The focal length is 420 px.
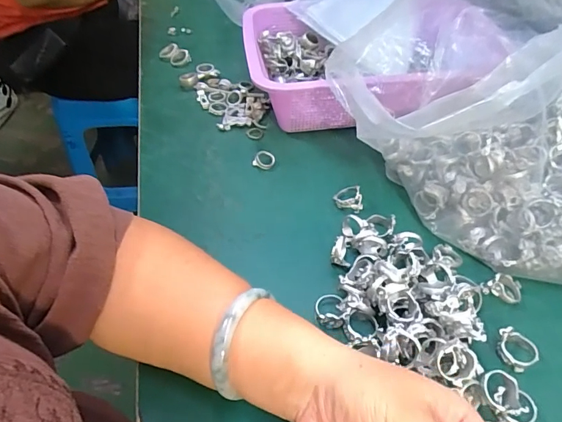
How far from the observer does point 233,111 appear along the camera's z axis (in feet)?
1.689

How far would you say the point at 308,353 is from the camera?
0.231 meters

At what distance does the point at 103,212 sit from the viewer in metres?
0.270

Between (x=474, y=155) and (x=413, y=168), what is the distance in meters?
0.054

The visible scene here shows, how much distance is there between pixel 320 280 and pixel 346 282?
1.25 inches

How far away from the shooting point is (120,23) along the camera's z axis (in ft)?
3.038

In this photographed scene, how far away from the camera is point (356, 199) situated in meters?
0.403

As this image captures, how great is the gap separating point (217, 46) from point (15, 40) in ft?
1.711

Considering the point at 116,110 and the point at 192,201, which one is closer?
the point at 192,201

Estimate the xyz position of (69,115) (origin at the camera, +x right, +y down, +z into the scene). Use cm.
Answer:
(-54.1, -24.5, 105.6)

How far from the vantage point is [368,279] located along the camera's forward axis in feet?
1.051

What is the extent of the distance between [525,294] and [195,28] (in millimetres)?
608

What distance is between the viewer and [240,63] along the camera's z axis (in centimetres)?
60.3

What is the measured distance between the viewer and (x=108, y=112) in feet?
3.355

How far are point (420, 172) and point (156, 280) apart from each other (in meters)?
0.266

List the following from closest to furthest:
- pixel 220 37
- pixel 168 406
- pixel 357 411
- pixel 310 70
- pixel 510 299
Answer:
pixel 357 411 → pixel 168 406 → pixel 510 299 → pixel 310 70 → pixel 220 37

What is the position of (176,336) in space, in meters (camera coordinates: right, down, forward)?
(-0.066, 0.078, 0.260)

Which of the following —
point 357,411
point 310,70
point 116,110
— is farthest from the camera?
point 116,110

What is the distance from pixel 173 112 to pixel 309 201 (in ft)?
0.739

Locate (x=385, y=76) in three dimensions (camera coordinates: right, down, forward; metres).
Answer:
(0.106, -0.137, 0.421)

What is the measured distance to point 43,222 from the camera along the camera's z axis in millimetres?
255

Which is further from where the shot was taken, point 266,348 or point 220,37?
point 220,37

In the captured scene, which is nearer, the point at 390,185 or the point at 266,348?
the point at 266,348
